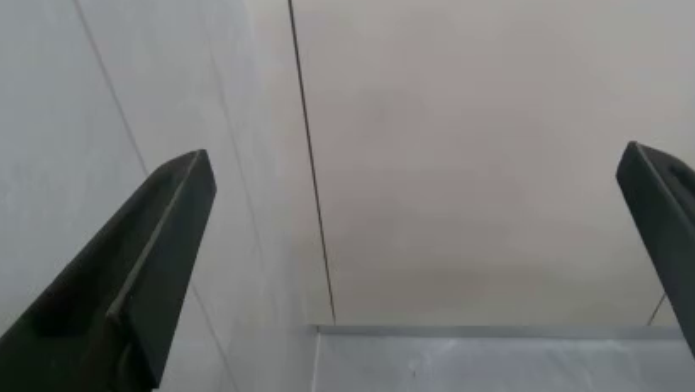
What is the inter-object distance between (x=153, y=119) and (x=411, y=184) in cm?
35.0

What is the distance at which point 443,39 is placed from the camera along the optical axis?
48.0 cm

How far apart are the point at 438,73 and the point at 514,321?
43.5 cm

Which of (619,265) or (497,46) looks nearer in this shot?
(497,46)

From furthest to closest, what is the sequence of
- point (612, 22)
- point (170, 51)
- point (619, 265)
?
point (619, 265)
point (612, 22)
point (170, 51)

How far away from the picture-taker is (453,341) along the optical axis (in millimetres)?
793

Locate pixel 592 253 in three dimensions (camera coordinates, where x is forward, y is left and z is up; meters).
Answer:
(0.663, -0.303, -0.071)

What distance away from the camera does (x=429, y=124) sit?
21.43 inches

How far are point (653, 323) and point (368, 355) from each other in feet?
1.354

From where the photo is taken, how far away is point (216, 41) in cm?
39.2

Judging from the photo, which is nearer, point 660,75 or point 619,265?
point 660,75

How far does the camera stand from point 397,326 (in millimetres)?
805

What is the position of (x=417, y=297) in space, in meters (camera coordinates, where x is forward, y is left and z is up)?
(0.756, -0.097, -0.140)

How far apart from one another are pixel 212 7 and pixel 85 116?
184 millimetres

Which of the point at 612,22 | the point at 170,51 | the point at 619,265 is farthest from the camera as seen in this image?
the point at 619,265

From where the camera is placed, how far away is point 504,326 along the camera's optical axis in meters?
0.791

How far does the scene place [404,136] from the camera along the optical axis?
1.827ft

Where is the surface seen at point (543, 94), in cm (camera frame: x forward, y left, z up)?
(51.2, -18.6, 9.7)

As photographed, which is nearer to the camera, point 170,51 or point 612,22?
point 170,51

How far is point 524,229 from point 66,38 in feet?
1.759

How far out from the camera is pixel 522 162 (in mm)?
569

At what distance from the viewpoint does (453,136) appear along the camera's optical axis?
553 mm

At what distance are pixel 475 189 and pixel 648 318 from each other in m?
0.376
